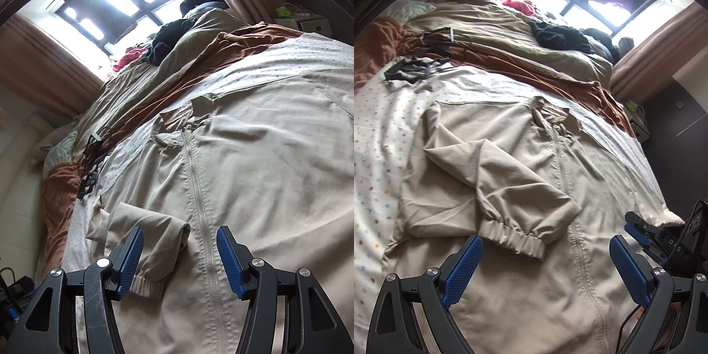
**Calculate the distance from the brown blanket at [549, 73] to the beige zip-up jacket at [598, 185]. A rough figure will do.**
52 cm

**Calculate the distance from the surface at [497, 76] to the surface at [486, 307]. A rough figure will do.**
59 cm

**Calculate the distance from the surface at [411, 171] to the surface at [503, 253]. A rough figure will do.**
19 cm

